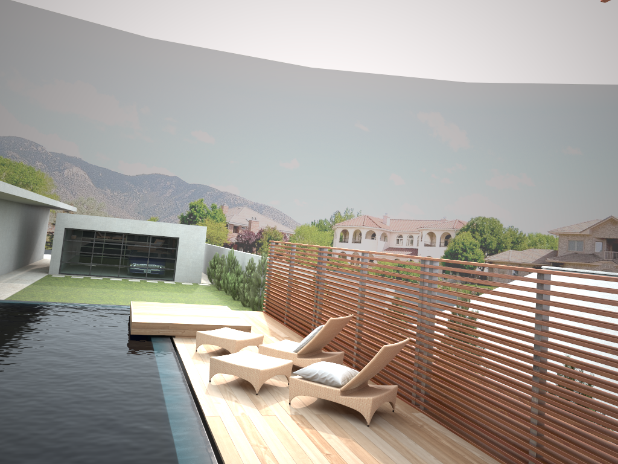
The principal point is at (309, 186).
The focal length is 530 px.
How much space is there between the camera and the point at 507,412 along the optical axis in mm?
4739

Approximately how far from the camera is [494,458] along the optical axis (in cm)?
482

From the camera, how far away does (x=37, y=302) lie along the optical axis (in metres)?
11.4

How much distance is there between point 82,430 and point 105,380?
5.21ft

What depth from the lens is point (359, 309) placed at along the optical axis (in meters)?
7.87

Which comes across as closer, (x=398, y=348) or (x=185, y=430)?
(x=185, y=430)

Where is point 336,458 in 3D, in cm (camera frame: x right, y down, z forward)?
(23, 230, 452)

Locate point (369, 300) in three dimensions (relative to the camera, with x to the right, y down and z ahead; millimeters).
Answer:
(856, 1615, 7603)

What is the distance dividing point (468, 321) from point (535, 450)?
4.45ft

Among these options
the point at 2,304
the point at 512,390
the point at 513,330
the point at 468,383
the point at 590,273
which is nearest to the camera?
the point at 512,390

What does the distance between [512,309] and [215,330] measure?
8.49 metres

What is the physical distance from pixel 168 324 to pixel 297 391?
12.4 ft

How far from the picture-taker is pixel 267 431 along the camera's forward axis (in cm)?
501

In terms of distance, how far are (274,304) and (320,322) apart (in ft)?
9.77

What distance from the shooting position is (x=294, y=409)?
5.74 meters

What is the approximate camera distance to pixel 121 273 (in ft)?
82.2

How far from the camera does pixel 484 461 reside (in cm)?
475

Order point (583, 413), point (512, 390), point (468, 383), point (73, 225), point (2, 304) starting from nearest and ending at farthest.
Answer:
point (583, 413), point (512, 390), point (468, 383), point (2, 304), point (73, 225)

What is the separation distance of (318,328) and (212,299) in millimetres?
13239

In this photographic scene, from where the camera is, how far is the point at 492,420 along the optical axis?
5025 millimetres

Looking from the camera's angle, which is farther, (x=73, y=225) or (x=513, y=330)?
(x=73, y=225)

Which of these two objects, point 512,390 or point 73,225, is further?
point 73,225

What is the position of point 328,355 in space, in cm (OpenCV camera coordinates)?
(27, 235, 744)
